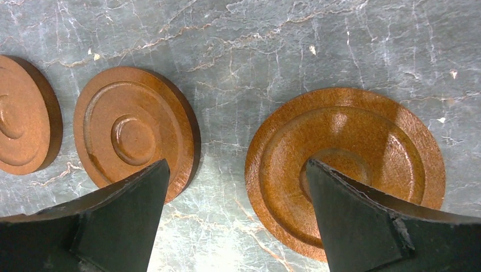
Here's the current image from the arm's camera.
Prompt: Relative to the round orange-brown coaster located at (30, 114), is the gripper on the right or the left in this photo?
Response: right

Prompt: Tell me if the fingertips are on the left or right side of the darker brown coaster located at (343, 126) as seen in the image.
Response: left

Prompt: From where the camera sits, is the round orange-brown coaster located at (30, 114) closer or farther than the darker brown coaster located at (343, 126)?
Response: farther

